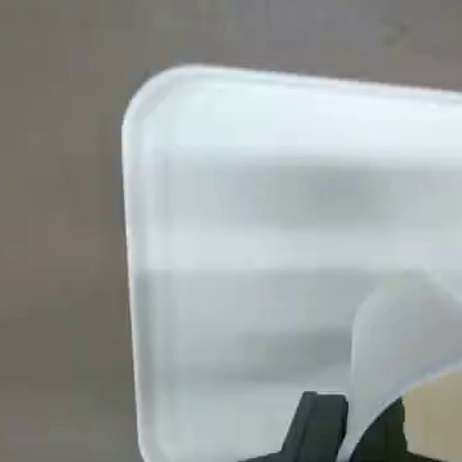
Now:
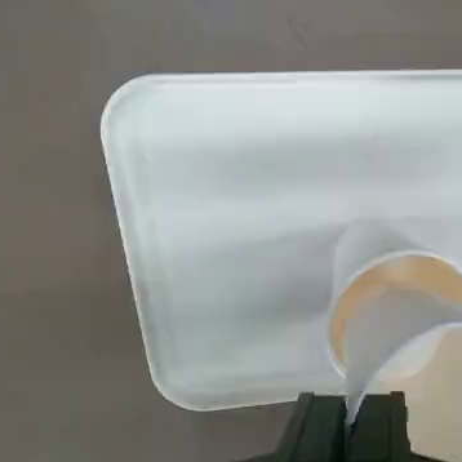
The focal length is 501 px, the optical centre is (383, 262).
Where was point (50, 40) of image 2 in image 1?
[79, 8]
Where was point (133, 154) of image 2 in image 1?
[159, 163]
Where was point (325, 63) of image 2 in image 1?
[420, 79]
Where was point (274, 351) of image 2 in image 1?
hidden
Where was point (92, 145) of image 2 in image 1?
[110, 145]
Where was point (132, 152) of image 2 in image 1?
[158, 161]
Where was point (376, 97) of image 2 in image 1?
out of view
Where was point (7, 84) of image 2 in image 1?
[17, 56]
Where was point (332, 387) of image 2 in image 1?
out of view
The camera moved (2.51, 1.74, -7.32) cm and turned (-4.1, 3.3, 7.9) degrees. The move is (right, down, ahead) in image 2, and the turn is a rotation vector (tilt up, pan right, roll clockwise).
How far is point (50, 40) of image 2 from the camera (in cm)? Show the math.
Match in image 1: (79, 8)
Lens distortion: small
With the camera's turn undone = (79, 8) rotated by (4.1, -3.3, -7.9) degrees = (-12, 0)
Parallax in x = -12 - 50 = -62 px
Pixels from centre = -12 - 383 = -395 px
Depth = (focal length * move right - pixels from centre * move ahead) / parallax = (501 * 2.51 - (-395) * (-7.32)) / (-62) = (1257.51 - 2891.4) / (-62) = -1633.89 / (-62) = 26.4 cm
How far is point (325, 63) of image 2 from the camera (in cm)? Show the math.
Match in image 1: (420, 79)
Lens distortion: small
With the camera's turn undone = (420, 79) rotated by (4.1, -3.3, -7.9) degrees = (363, 36)
Parallax in x = 363 - 325 = 38 px
Pixels from centre = 363 - 383 = -20 px
Depth = (focal length * move right - pixels from centre * move ahead) / parallax = (501 * 2.51 - (-20) * (-7.32)) / 38 = (1257.51 - 146.4) / 38 = 1111.11 / 38 = 29.2 cm
